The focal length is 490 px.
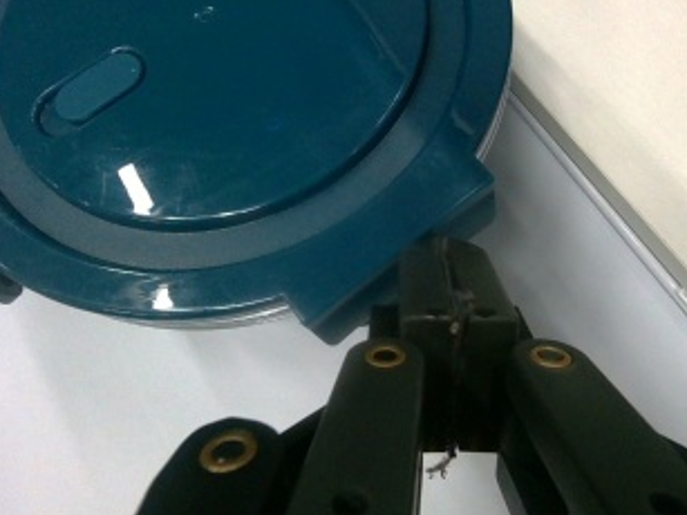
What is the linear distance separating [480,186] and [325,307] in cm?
3.9

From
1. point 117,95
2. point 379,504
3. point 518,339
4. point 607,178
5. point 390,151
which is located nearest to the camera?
point 379,504

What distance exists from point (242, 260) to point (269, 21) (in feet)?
0.22

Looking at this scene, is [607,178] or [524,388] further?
[607,178]

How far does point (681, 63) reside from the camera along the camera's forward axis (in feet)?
0.52

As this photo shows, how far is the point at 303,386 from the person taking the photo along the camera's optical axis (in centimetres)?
15.9

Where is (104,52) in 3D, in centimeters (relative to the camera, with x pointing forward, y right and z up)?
(13.5, -6.3, 5.4)

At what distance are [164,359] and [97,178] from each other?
7.4 cm

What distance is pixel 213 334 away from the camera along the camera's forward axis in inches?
6.65

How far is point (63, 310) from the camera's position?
0.589ft

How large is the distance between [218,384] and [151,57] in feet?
0.33

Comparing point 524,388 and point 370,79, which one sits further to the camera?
point 370,79

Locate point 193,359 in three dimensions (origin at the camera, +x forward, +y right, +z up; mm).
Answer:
(167, -49, -34)

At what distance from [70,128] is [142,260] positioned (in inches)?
1.85

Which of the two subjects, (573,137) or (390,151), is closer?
(390,151)

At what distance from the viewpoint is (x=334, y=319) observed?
3.77 inches

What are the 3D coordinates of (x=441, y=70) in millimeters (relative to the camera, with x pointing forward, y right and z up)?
(114, 24, 44)

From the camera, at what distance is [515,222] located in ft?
0.54

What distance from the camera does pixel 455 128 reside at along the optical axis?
103 millimetres

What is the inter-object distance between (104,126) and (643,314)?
0.17m

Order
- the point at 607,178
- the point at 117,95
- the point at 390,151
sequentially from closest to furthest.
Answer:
the point at 390,151 < the point at 117,95 < the point at 607,178

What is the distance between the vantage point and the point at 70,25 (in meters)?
0.14

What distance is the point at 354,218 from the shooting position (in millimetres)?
100
